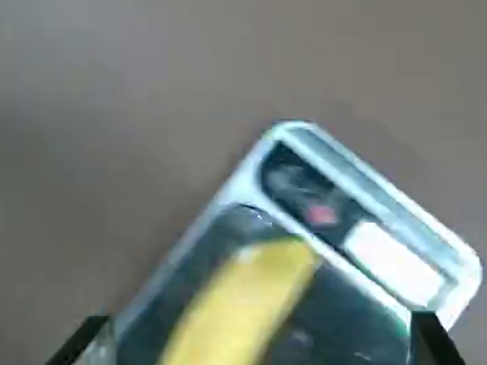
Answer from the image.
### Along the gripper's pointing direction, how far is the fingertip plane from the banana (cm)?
10.8

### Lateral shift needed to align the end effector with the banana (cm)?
left: 3.4

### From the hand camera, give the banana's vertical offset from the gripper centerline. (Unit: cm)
down: 6.9

